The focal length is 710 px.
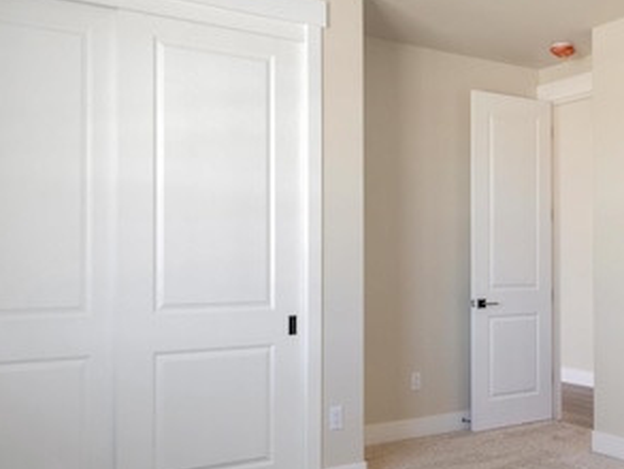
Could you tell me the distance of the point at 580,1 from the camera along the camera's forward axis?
3.77 meters

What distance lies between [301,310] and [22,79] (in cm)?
161

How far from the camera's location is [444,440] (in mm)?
4537

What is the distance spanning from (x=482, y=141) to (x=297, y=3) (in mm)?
1759

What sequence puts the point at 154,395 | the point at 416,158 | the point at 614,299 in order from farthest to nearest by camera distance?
the point at 416,158 > the point at 614,299 > the point at 154,395

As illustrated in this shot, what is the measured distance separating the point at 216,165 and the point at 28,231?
85 centimetres

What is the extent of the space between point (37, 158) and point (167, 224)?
0.59m

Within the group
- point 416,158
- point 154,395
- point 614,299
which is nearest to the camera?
point 154,395

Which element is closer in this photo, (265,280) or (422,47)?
(265,280)

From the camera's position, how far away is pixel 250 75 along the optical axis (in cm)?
362

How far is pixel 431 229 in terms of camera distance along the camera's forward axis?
4827 mm

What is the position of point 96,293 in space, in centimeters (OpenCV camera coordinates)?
(-92, 26, 333)

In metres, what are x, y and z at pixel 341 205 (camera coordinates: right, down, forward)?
(0.17, -0.15, 3.76)

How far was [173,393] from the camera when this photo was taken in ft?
11.3

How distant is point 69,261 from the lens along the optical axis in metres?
3.29

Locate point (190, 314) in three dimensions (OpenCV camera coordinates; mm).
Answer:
(-547, 377, 3471)

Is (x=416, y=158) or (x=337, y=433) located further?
(x=416, y=158)

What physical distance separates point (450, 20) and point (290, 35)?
110 cm

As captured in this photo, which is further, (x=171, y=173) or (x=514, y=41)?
(x=514, y=41)

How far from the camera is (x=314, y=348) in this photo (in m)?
3.67

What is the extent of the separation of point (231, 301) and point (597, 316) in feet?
7.39

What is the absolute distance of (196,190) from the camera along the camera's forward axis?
3496mm

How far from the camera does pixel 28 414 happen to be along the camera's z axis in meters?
3.21
